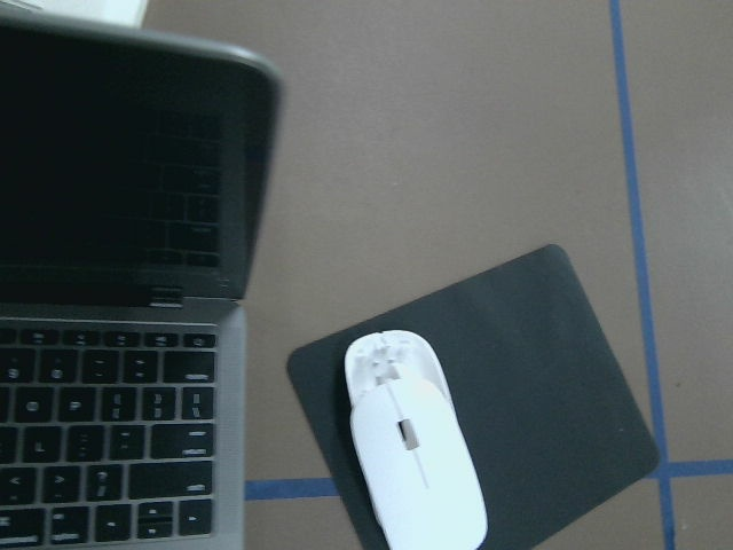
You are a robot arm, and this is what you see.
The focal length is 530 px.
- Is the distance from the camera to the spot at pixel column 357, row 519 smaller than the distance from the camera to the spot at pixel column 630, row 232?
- yes
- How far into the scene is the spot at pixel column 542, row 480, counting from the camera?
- About 12.9 inches.
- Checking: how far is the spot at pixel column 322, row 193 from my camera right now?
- I'd estimate 12.6 inches.
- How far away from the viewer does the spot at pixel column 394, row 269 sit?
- Somewhere near 12.8 inches.
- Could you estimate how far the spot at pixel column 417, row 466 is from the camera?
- 11.7 inches or so.
